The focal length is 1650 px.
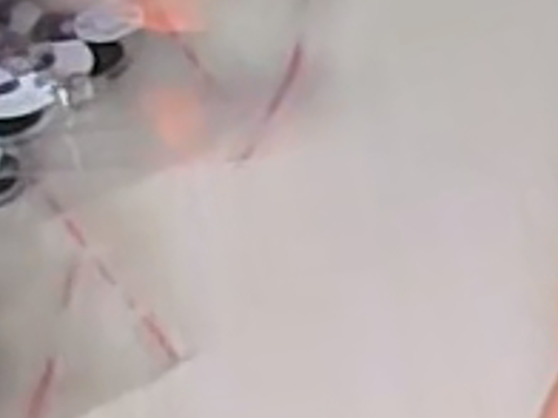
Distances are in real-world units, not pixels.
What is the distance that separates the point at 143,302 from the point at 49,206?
0.032 m

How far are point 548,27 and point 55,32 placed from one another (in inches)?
4.30

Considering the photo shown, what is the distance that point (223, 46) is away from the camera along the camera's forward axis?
35.7 centimetres

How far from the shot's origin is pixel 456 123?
34.5 centimetres

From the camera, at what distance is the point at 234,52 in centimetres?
35.7

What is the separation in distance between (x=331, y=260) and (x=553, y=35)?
0.077 metres

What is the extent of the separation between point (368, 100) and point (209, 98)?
3.4 cm

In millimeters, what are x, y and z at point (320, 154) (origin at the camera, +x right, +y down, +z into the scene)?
(8, -11, 338)

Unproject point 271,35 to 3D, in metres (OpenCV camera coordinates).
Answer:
(-0.002, -0.038, 0.359)

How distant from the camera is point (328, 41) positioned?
0.358m

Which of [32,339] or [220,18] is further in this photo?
[220,18]

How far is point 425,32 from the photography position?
36.0 cm

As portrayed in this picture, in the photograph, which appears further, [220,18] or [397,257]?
[220,18]

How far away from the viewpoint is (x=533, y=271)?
32.1cm

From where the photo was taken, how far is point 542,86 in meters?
0.349

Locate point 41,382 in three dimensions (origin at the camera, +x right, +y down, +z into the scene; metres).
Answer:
(-0.045, 0.033, 0.317)

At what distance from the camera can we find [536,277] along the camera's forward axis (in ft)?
1.053

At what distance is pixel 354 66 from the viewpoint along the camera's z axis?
13.94 inches

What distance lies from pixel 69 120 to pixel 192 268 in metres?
0.046

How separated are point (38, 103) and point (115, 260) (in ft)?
0.136

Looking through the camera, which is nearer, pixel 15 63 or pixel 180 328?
pixel 180 328
